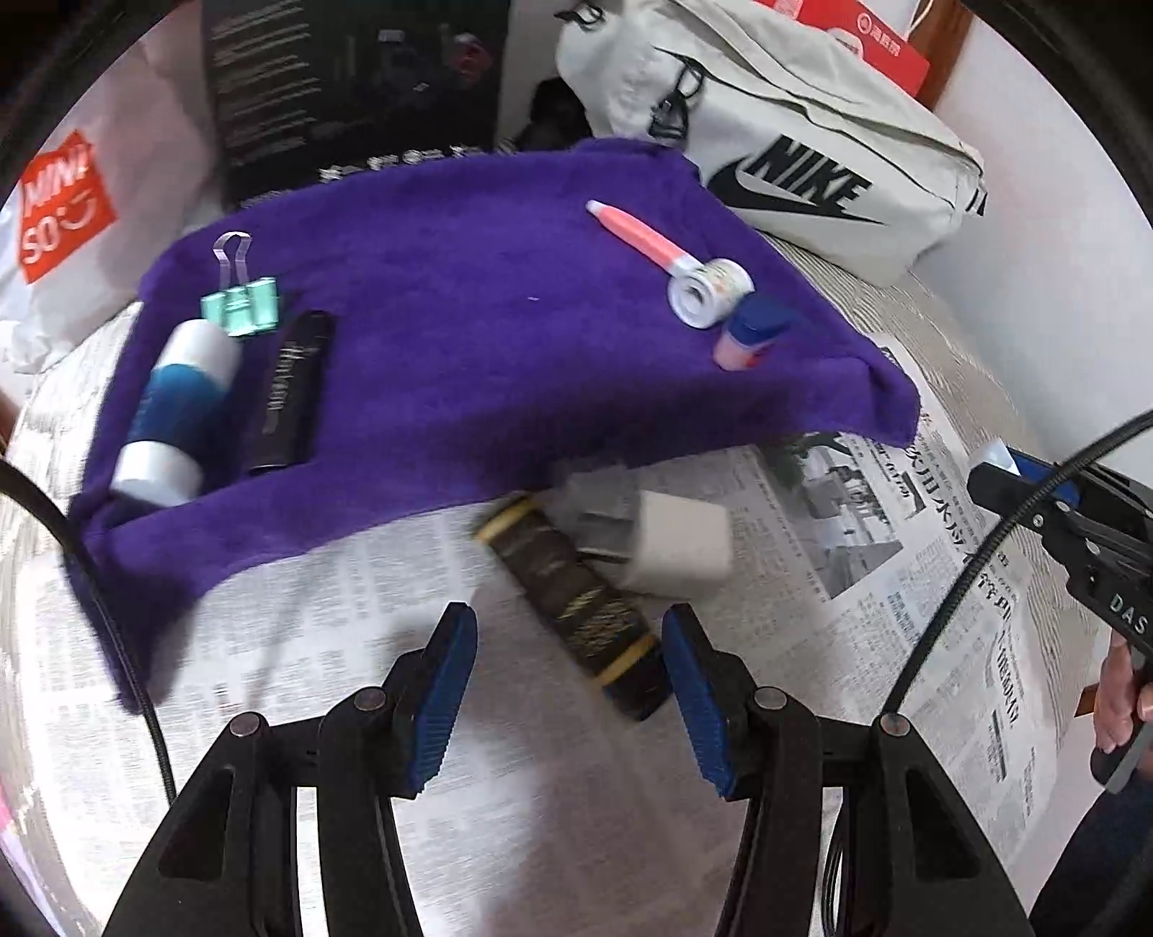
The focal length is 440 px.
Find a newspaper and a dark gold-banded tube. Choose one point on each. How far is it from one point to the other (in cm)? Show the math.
Newspaper: at (346, 620), depth ≈ 12.2 cm
Dark gold-banded tube: at (577, 606), depth ≈ 12.5 cm
Difference in the image plane ≈ 7.2 cm
Depth difference = 12.5 - 12.2 = 0.3 cm
Distance = √(difference in the image plane² + depth difference²) = √(7.2² + 0.3²) = 7.2 cm
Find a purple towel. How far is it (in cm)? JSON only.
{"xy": [469, 347], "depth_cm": 17.1}
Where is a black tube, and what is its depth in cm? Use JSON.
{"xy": [289, 390], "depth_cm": 13.8}
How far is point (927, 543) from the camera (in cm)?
16.7
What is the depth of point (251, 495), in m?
0.099
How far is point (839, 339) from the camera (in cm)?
17.0
